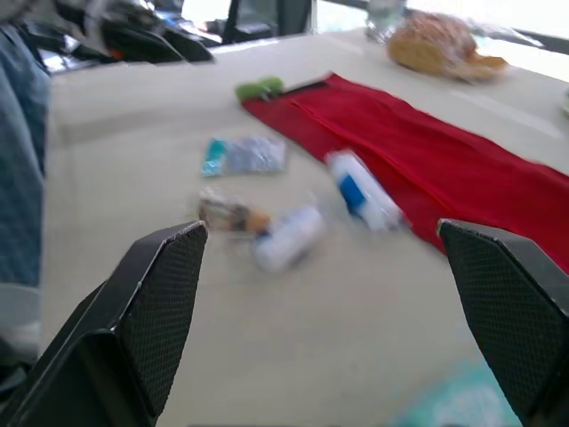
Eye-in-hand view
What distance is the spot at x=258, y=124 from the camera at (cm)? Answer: 47.4 centimeters
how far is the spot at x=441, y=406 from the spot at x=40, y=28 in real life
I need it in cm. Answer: 48.8 centimeters
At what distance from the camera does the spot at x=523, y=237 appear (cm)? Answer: 7.7 centimeters
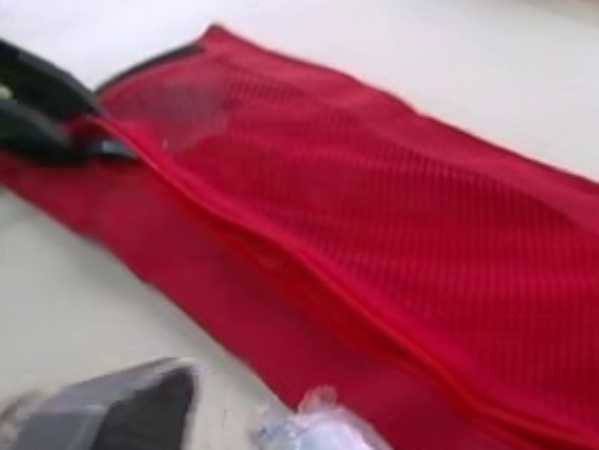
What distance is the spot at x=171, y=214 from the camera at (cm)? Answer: 40.2 centimeters
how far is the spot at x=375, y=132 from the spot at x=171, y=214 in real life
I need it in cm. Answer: 11.5 centimeters
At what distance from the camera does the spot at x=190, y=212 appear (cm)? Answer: 39.9 centimeters
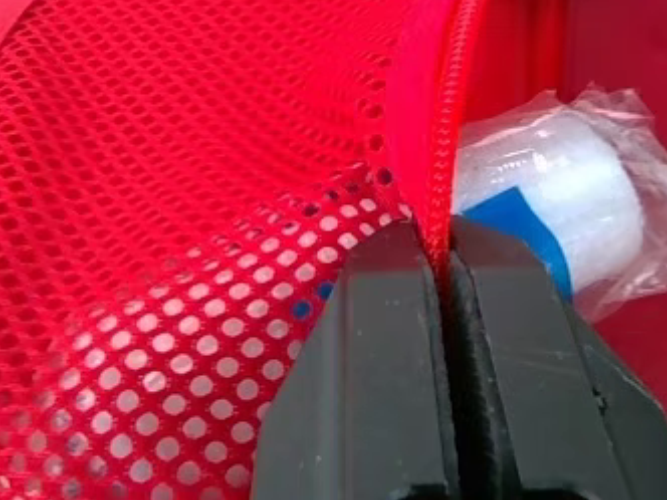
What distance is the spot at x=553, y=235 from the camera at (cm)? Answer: 11.3 centimeters
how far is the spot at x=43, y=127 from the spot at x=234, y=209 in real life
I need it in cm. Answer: 3.9 centimeters
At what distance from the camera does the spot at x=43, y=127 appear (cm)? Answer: 13.1 centimeters
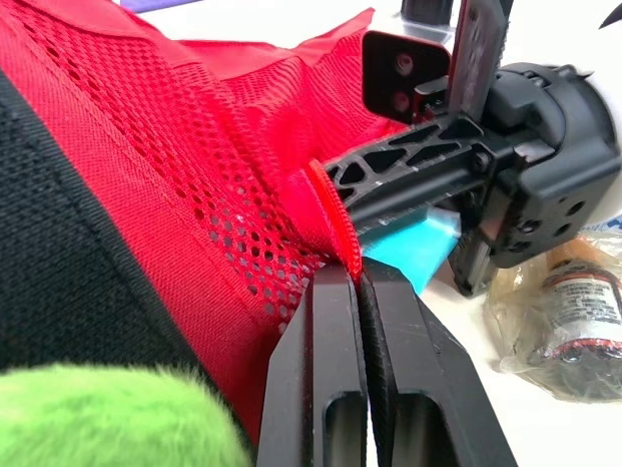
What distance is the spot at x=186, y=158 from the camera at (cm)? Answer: 11.1 centimeters
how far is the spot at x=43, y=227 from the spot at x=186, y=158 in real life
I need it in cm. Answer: 4.5 centimeters
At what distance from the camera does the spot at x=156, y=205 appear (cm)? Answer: 9.3 centimeters
